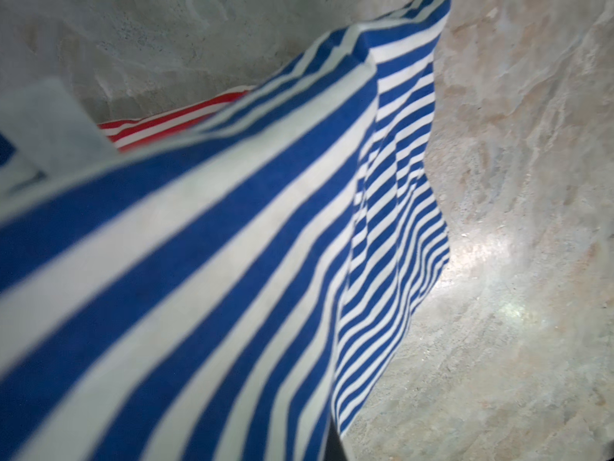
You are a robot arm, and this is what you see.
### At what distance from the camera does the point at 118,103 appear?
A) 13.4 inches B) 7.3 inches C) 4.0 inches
B

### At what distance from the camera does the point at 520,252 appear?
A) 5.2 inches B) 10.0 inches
B

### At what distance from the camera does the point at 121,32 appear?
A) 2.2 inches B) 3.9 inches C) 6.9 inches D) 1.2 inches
C

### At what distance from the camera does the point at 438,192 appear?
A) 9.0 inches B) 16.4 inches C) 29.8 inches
A

